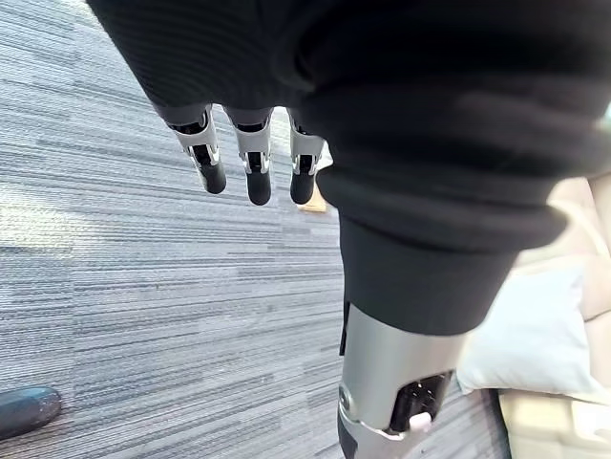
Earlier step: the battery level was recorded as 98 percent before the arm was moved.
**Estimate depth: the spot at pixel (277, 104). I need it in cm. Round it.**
about 8 centimeters

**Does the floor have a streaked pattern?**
Yes, it does.

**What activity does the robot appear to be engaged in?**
Possibly reaching over the floor

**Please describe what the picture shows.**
A robotic hand with black and silver fingers extends over a grey streaked floor, with a pale cushion and beige upholstered seating on the right.

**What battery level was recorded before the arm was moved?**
The recorded battery level was 98 percent.

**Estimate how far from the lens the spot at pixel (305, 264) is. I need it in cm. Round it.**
about 73 centimeters

